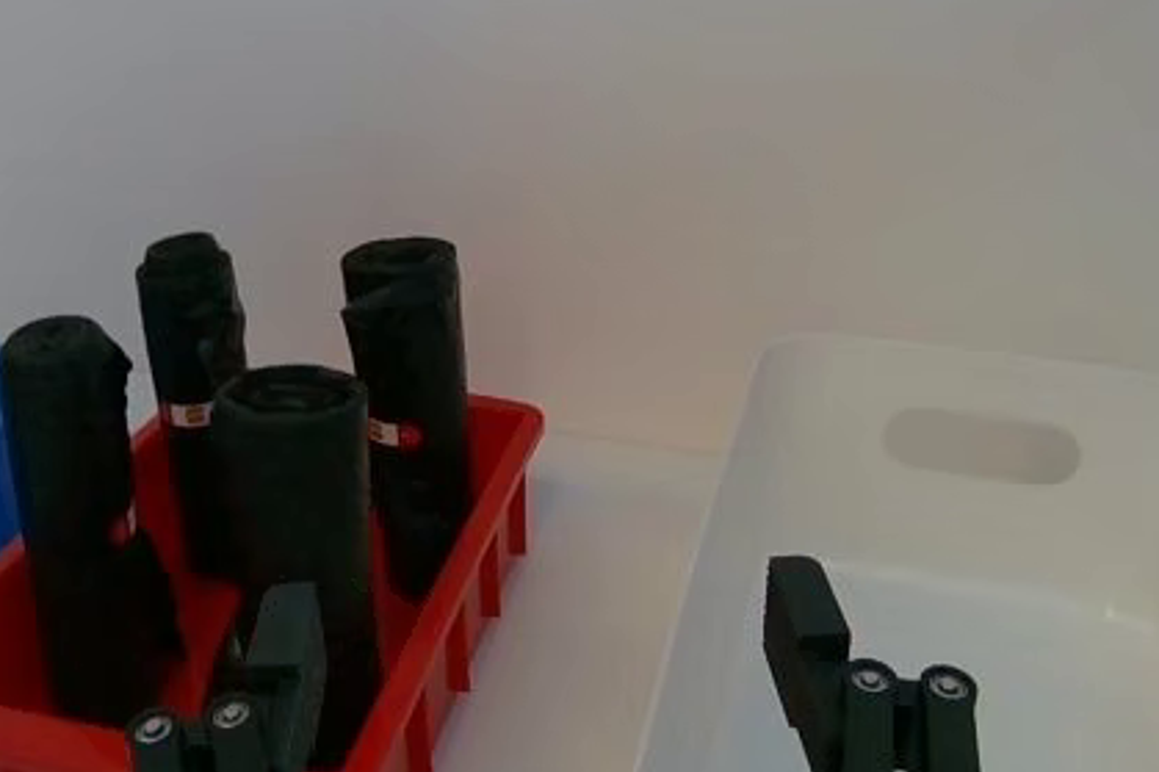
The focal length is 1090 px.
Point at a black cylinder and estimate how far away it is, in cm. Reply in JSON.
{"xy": [291, 421], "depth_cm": 32.4}
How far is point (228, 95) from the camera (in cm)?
61.2
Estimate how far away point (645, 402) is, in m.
0.61
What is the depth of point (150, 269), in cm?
45.4
